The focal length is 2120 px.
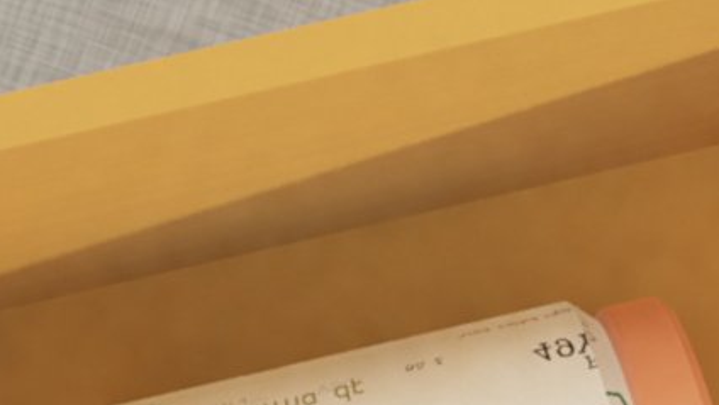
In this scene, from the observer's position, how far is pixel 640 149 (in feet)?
1.563

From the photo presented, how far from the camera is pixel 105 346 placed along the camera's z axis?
49.2 centimetres

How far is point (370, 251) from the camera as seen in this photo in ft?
1.621

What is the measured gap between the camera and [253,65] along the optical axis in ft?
1.084

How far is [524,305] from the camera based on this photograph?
1.612 feet

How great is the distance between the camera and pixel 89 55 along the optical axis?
19.91 inches
